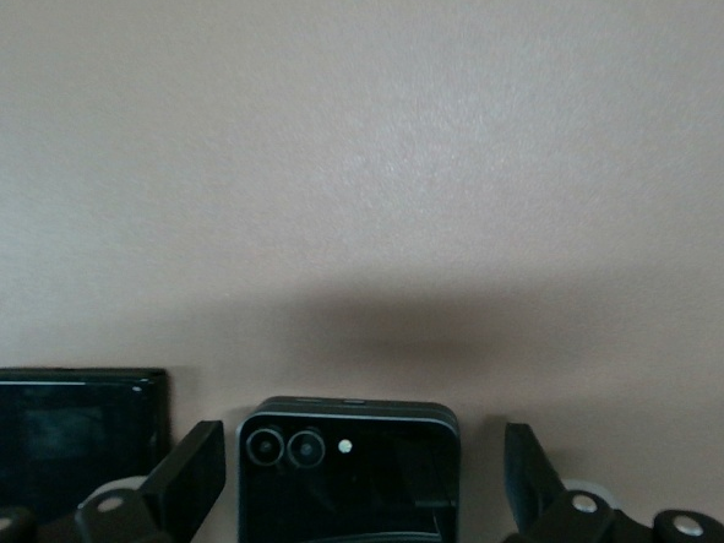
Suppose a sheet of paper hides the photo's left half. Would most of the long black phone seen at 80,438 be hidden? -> Yes
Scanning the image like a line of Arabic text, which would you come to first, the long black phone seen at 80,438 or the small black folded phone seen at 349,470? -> The small black folded phone
